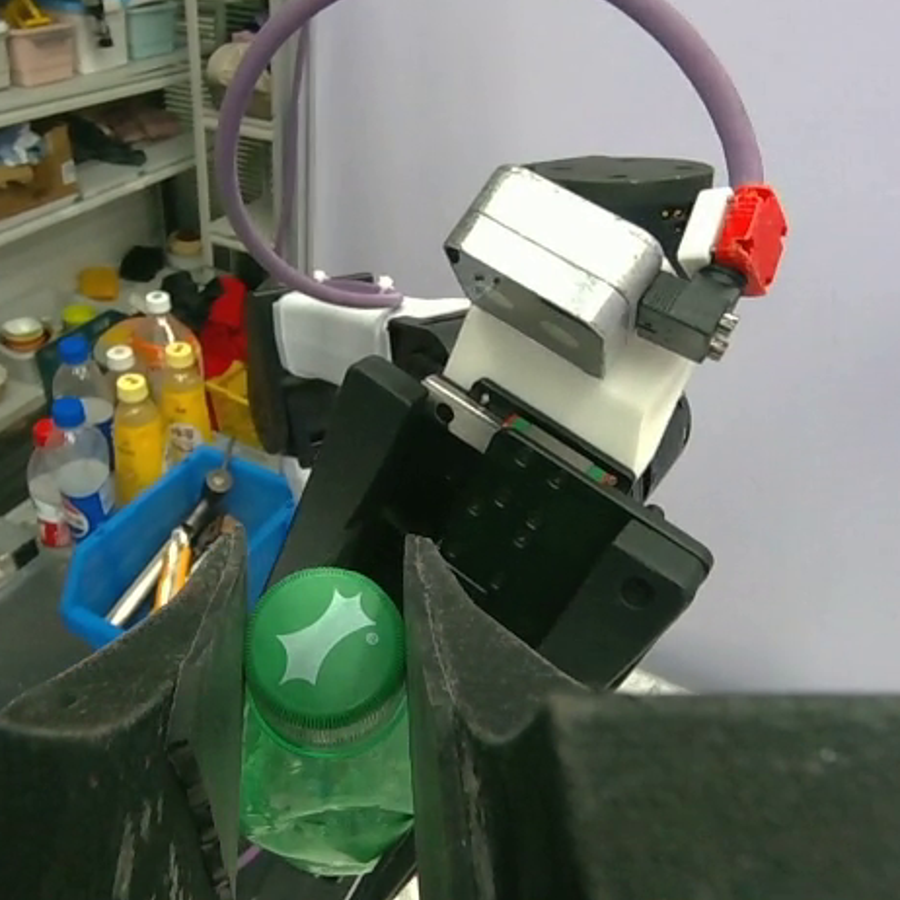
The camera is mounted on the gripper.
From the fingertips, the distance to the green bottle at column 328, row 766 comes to 0.04 metres.
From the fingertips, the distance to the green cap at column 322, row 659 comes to 0.03 metres.
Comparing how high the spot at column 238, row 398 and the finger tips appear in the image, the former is higher.
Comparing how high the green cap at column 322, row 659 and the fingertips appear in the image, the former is lower.
